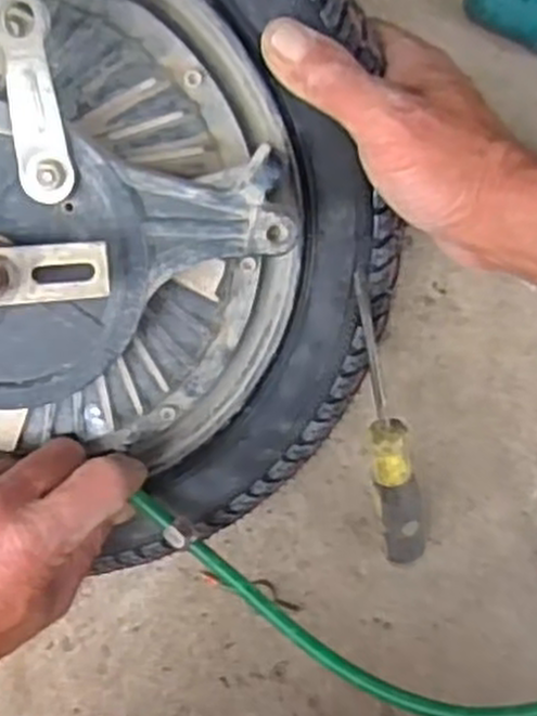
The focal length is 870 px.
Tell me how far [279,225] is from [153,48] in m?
0.097

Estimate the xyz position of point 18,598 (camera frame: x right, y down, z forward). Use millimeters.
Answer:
(-108, 105, 362)

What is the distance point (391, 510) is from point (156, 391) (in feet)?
0.506

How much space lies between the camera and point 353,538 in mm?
522

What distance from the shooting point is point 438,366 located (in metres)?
0.548

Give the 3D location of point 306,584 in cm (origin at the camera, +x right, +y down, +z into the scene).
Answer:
(2.3, 13.8, 51.3)

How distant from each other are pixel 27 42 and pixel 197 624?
0.327m

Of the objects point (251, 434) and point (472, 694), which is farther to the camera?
point (472, 694)

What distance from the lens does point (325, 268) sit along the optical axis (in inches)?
16.26

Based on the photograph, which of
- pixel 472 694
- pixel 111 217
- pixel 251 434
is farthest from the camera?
pixel 472 694

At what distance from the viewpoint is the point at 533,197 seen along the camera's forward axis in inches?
14.25

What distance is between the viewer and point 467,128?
37.7 cm

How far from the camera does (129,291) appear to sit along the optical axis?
14.36 inches

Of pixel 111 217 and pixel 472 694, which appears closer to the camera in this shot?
pixel 111 217

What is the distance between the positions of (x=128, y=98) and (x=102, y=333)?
9.8cm

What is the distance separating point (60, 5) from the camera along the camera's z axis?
1.217 ft

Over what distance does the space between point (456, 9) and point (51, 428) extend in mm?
387

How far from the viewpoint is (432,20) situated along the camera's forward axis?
59.5 cm

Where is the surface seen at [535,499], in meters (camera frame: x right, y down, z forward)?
(0.166, 0.090, 0.542)

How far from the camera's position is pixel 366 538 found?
0.523m

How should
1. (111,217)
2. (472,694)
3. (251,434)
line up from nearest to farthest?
(111,217) → (251,434) → (472,694)

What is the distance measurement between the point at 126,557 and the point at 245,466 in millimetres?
82
